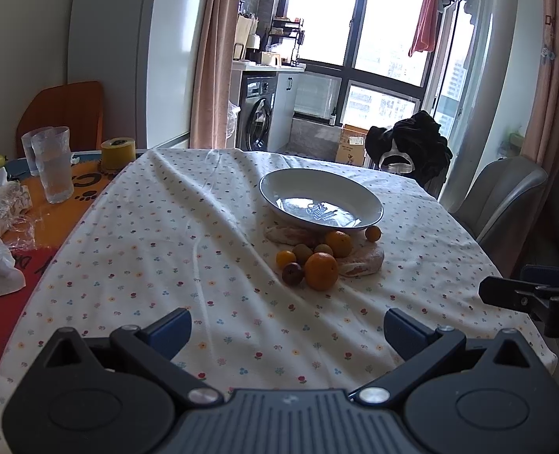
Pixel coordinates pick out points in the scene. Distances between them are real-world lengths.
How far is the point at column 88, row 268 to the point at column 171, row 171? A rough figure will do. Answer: 28 cm
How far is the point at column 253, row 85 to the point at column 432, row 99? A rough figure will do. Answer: 174 cm
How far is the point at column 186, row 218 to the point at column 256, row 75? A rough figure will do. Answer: 169 cm
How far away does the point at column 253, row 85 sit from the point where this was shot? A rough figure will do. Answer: 176 cm
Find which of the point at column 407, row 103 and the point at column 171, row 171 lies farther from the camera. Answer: the point at column 407, row 103
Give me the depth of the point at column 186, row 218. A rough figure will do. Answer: 42 cm
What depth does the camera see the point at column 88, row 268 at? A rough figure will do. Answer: 30 cm
